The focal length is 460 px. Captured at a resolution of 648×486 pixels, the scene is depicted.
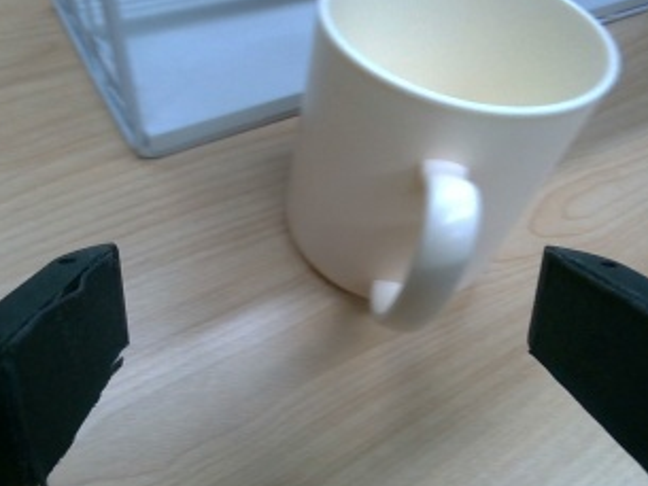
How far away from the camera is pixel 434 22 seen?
0.537ft

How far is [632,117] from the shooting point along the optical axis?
0.922ft

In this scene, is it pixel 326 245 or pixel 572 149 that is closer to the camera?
pixel 326 245

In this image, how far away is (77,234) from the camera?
0.175 metres

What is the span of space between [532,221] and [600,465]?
0.334 feet

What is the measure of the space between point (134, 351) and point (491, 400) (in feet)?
0.404

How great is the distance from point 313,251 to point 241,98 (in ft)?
0.301

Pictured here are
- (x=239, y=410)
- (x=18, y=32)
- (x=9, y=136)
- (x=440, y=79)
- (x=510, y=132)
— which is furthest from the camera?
(x=18, y=32)

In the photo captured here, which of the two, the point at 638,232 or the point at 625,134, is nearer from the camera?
the point at 638,232

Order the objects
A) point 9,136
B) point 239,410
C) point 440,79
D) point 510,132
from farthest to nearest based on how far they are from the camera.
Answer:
point 9,136, point 440,79, point 239,410, point 510,132

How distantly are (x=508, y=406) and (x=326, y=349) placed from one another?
65 mm

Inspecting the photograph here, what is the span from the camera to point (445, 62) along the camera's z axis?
17.2 centimetres

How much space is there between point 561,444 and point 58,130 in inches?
9.48

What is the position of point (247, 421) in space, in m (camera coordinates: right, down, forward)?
(-0.025, 0.057, 0.145)

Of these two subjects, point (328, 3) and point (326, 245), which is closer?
point (328, 3)

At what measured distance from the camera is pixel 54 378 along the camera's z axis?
6.4 centimetres

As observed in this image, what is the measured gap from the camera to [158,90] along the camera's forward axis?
21.1cm

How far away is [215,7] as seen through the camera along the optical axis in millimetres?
262

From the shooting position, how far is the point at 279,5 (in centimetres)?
27.1

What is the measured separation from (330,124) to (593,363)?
0.085 meters

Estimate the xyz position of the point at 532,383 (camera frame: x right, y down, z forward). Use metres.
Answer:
(0.073, 0.050, 0.171)

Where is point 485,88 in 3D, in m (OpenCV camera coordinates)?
(0.058, -0.056, 0.171)

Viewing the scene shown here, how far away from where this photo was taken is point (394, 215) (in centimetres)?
13.7
